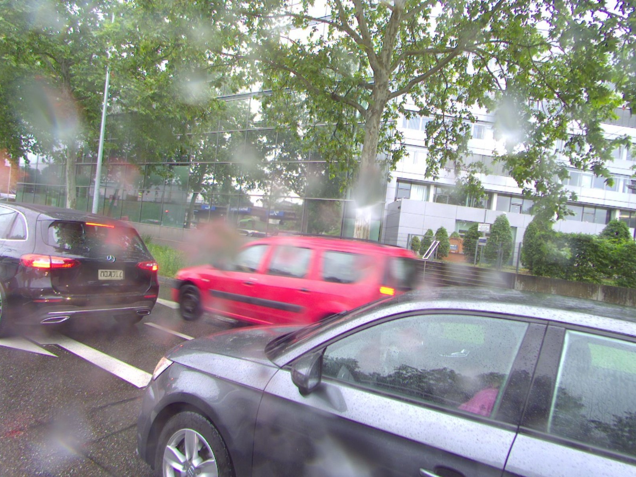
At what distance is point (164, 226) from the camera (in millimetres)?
28852

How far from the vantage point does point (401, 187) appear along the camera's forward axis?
45839mm

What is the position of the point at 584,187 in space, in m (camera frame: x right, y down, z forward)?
(30.76, -5.64, 44.12)

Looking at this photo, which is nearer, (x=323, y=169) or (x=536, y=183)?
(x=536, y=183)

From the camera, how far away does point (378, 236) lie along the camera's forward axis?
63.7ft

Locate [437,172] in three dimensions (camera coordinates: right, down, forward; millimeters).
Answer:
(3706, -1947, 12014)

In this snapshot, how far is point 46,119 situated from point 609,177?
1965 centimetres

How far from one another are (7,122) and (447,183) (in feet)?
125

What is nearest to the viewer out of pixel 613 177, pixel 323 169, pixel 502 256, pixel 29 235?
pixel 29 235

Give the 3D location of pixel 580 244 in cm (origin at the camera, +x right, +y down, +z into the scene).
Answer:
(1015, 21, 1470)

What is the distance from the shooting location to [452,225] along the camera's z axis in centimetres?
3748

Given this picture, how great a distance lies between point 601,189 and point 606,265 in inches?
1486

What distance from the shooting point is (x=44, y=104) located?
1721 centimetres

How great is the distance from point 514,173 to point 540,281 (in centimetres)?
901

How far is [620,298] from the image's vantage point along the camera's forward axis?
1380cm

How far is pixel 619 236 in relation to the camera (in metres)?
16.6

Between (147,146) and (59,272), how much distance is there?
1573 centimetres

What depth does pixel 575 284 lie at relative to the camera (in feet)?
48.0

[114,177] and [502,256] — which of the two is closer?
[502,256]

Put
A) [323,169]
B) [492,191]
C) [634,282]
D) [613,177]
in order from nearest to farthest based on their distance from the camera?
1. [613,177]
2. [634,282]
3. [323,169]
4. [492,191]

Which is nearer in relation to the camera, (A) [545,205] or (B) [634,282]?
(A) [545,205]

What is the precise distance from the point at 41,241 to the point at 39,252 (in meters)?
0.17

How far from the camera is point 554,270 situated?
50.1 feet
